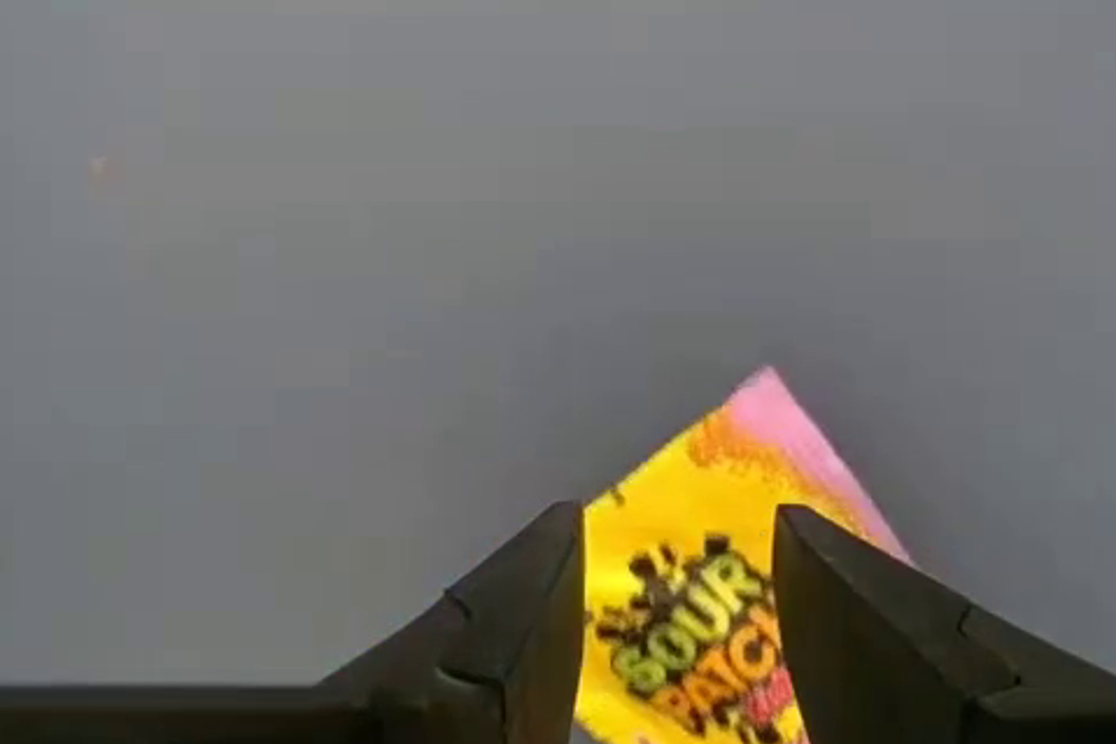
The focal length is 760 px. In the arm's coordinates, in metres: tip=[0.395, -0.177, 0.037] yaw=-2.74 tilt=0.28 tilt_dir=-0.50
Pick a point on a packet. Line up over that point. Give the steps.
Packet: at (679, 607)
Going straight down, the gripper lands at: (702, 484)
Offset right in the image ≈ -0.004 m
Offset up in the image ≈ -0.023 m
Image right, in the arm's axes = (cos(yaw), sin(yaw)) = (cos(-2.74), sin(-2.74)) = (-0.920, -0.391)
Image up, in the arm's axes = (-sin(yaw), cos(yaw)) = (0.391, -0.920)
Move = offset right × image right + offset up × image up = -0.004 × (-0.920, -0.391) + (-0.023) × (0.391, -0.920) = (-0.005, 0.023) m
Target = tip + move = (0.395, -0.177) + (-0.005, 0.023) = (0.390, -0.154) m
Distance to move = √((-0.005)² + 0.023²) = 0.024 m
Lined up to begin with (within 0.02 m)? 0.024 ≥ 0.02, so no
